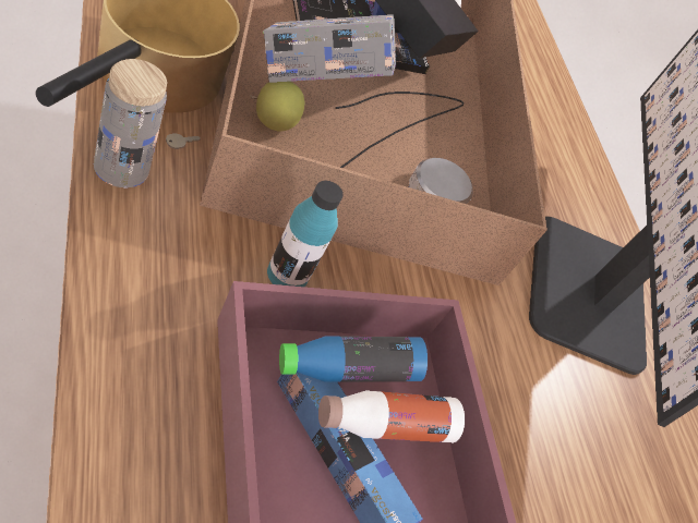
Operator: What distance separates the bottle at (x=305, y=236) from the key at (x=179, y=141)?
A) 10 in
B) 17 in
C) 4 in
D) 6 in
Robot: A) 10 in
Operator: Along the viewing direction, how far away is the bottle at (x=305, y=236)?
A) 16 in
B) 70 in
C) 147 in
D) 33 in
Robot: D) 33 in
Operator: Let me know the depth of the box at (x=331, y=48).
A) 61 in
B) 39 in
C) 144 in
D) 93 in
Robot: B) 39 in
Operator: camera distance: the spot at (x=428, y=214) less than the spot at (x=405, y=158)?
A) No
B) Yes
Robot: B) Yes
